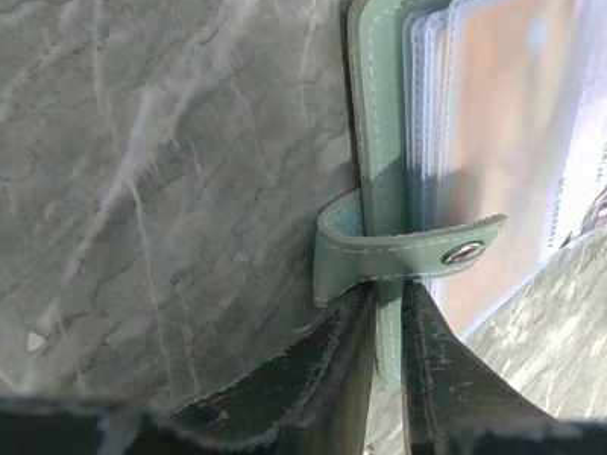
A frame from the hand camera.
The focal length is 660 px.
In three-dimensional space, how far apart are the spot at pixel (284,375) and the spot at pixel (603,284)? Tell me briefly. Straight-line distance, the spot at pixel (284,375) to the spot at pixel (603,284): 20.2 cm.
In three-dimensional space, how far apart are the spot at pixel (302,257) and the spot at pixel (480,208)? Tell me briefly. Straight-line distance, the spot at pixel (302,257) to the spot at pixel (480,208): 4.5 cm.
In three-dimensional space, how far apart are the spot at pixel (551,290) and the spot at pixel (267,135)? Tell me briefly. Straight-line distance, the spot at pixel (551,290) to the spot at pixel (267,135): 14.5 cm.
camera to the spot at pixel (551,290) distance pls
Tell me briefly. The camera sees the spot at pixel (551,290) at a depth of 22.0 cm.
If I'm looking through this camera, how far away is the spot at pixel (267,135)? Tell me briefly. Seen from the camera, the spot at pixel (267,135) lies at a depth of 11.5 cm.
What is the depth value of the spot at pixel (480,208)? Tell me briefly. From where the picture was taken, the spot at pixel (480,208) is about 14.9 cm away.
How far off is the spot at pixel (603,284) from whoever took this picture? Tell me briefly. The spot at pixel (603,284) lies at roughly 25.1 cm from the camera.
